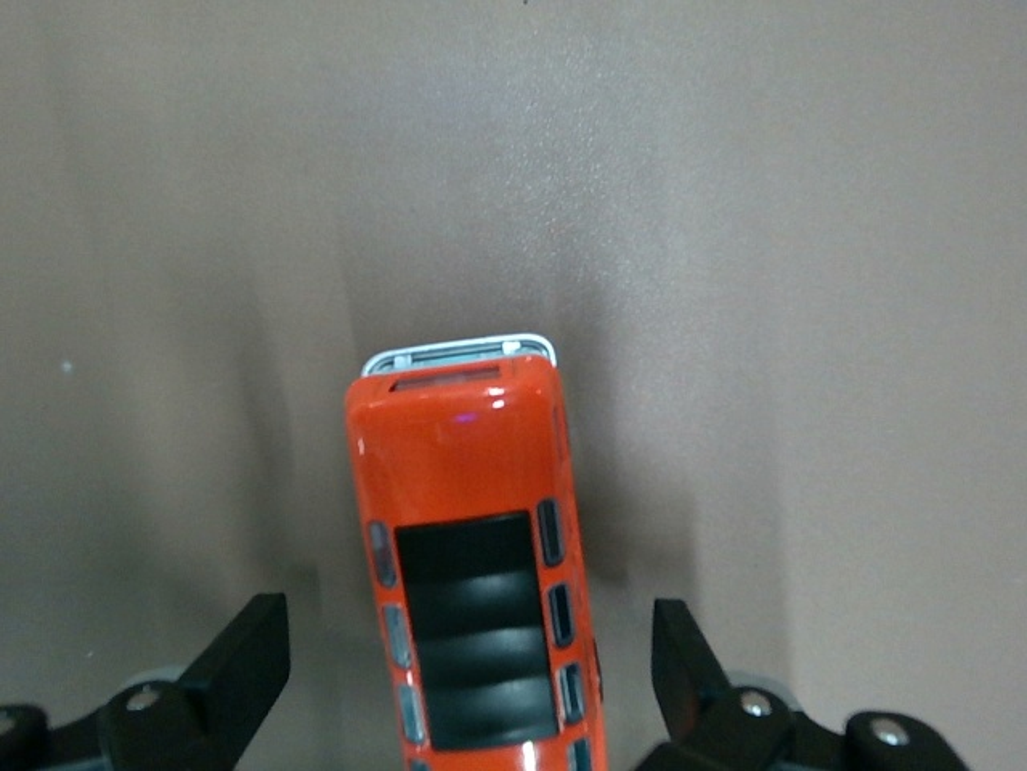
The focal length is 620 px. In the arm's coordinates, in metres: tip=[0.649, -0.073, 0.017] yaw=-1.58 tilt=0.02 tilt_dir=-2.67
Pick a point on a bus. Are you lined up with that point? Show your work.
Bus: pixel (474, 561)
Going straight down, the gripper lands at: (476, 614)
Error right in the picture: about 0.002 m
Error up in the picture: about 0.028 m
Picture right, in the arm's axes = (cos(yaw), sin(yaw)) = (cos(-1.58), sin(-1.58)) = (-0.009, -1.000)
Picture up, in the arm's axes = (-sin(yaw), cos(yaw)) = (1.000, -0.009)
Move = error right * picture right + error up * picture up = 0.002 * (-0.009, -1.000) + 0.028 * (1.000, -0.009) = (0.028, -0.002) m
Goal = tip + move = (0.649, -0.073) + (0.028, -0.002) = (0.677, -0.075) m
Distance to move = sqrt(0.028^2 + (-0.002)^2) = 0.028 m
Lined up (within 0.02 m)? 0.028 >= 0.02, so no
